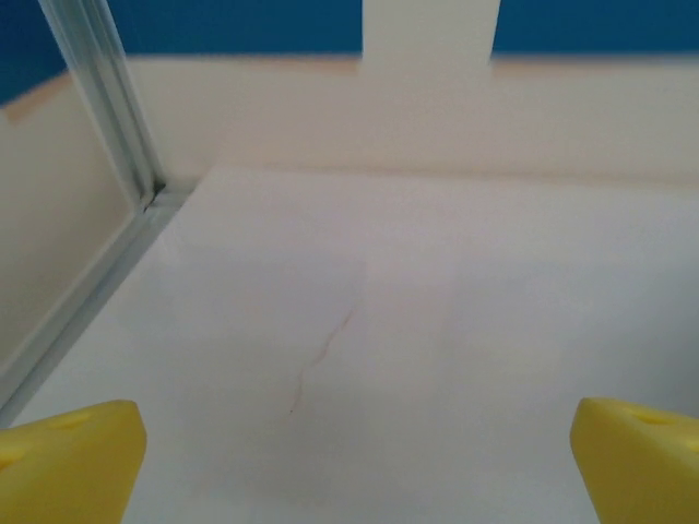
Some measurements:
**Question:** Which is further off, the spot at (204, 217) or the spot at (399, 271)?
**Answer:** spot at (204, 217)

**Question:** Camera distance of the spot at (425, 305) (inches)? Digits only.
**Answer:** 13.4

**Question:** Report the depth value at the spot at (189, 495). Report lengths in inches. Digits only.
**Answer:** 9.4

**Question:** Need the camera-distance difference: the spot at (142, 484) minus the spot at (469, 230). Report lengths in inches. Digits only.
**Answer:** -6.6

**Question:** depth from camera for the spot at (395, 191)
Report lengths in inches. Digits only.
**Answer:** 18.3

